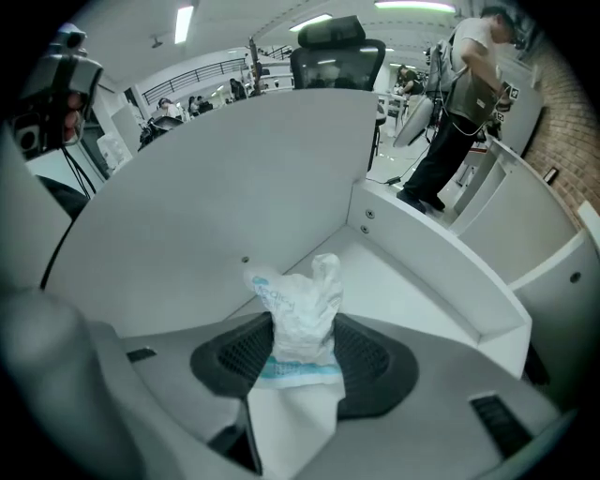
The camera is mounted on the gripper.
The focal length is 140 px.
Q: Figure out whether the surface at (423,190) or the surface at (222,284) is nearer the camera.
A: surface at (222,284)
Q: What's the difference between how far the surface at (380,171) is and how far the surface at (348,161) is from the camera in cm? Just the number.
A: 120.6
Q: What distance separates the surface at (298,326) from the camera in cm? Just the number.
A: 8.9
